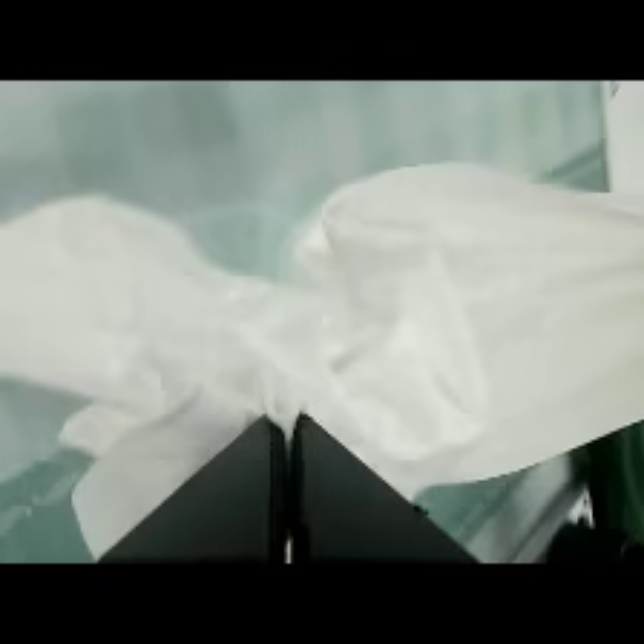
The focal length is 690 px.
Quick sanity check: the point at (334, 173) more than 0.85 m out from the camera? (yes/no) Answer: no
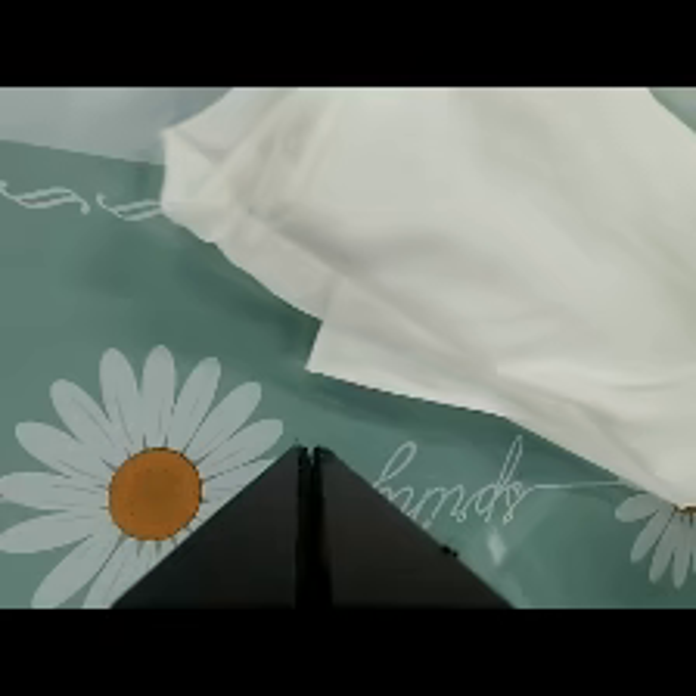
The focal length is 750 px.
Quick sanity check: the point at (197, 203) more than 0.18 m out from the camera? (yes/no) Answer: yes
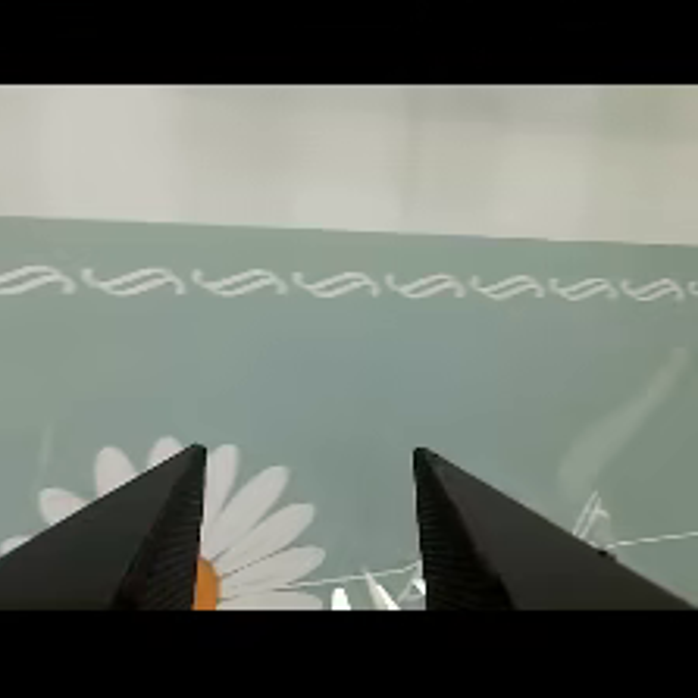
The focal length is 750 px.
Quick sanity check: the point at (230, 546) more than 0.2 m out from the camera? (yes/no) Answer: yes
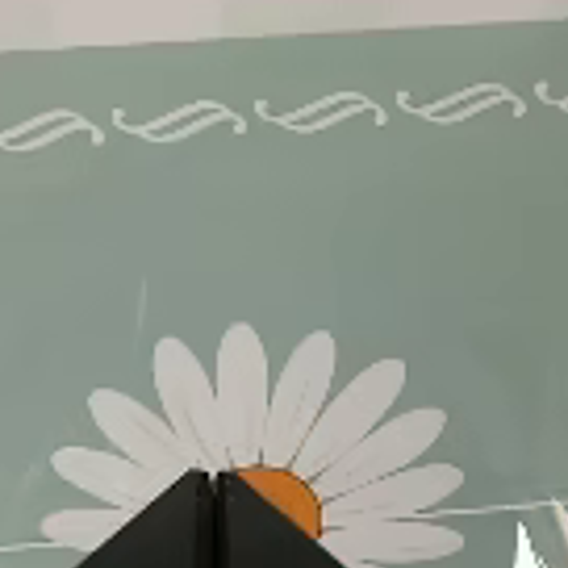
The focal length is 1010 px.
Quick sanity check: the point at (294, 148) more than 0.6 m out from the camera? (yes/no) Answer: no
